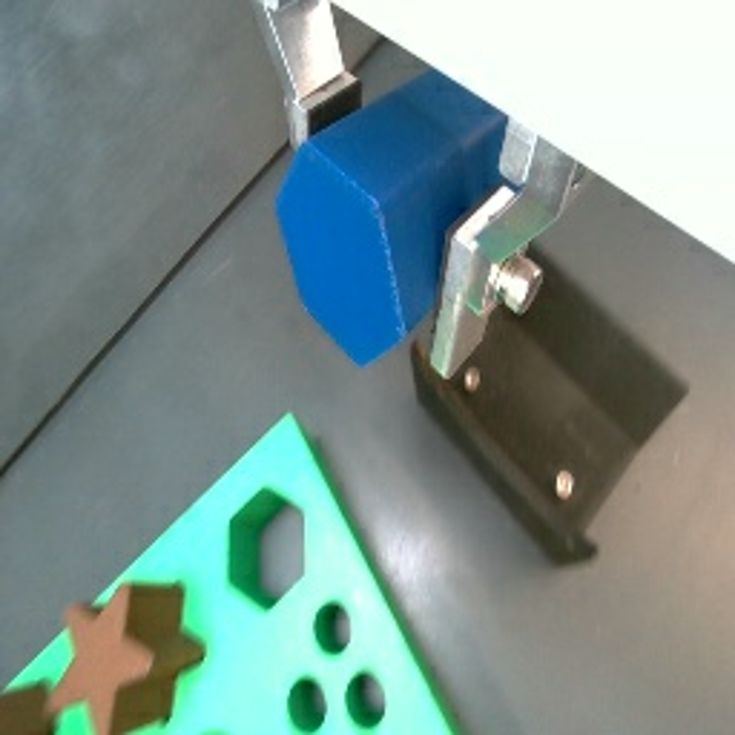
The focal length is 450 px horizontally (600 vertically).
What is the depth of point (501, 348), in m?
0.311
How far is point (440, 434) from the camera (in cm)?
31.0
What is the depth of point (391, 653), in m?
0.234
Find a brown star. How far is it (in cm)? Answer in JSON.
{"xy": [130, 653], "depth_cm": 20.9}
